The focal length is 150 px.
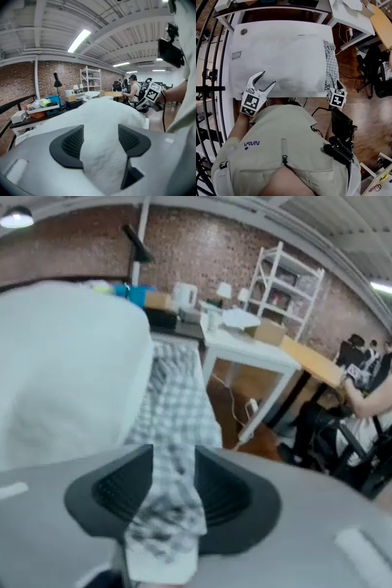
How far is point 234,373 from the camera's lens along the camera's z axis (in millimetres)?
1737

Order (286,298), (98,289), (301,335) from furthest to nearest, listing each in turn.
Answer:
(301,335), (286,298), (98,289)

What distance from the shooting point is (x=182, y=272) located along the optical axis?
2143 mm

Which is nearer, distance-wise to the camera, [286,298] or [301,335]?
[286,298]

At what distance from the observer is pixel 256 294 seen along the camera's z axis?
2.41 metres

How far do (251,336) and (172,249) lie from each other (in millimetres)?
2382

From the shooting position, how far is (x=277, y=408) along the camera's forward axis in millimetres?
1758

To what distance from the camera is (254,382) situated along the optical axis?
6.843 feet

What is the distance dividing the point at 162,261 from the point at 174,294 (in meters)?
1.77

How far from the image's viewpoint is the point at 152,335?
71.7cm

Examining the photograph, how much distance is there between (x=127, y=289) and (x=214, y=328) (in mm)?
546

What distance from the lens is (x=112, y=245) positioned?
164.6 centimetres

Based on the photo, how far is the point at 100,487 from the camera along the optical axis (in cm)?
6.0

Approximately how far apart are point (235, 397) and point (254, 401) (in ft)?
0.72

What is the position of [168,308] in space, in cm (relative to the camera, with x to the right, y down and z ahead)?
(-14.5, -47.5, 74.2)

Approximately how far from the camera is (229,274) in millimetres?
2204

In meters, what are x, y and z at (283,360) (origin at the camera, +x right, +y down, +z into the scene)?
(0.505, -0.169, 0.797)

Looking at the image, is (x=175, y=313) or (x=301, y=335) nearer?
(x=175, y=313)

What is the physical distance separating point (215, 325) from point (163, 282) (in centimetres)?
226.3

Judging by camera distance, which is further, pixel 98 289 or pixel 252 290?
pixel 252 290

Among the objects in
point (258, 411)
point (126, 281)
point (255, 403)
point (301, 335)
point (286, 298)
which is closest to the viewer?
point (258, 411)

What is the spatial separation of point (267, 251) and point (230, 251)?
0.63 metres

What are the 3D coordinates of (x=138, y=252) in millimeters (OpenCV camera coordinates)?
(-292, -769, 560)
